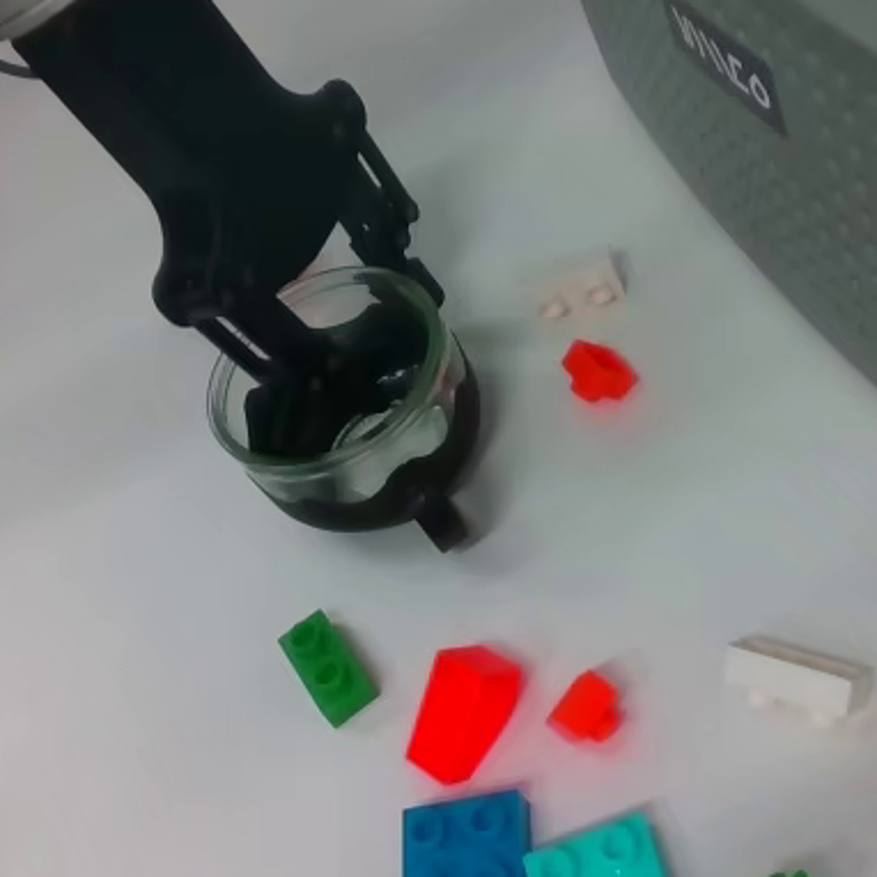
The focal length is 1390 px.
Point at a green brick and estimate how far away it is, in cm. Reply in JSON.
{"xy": [313, 643], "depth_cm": 39.7}
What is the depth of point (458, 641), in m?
0.394
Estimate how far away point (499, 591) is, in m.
0.399
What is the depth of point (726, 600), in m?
0.371
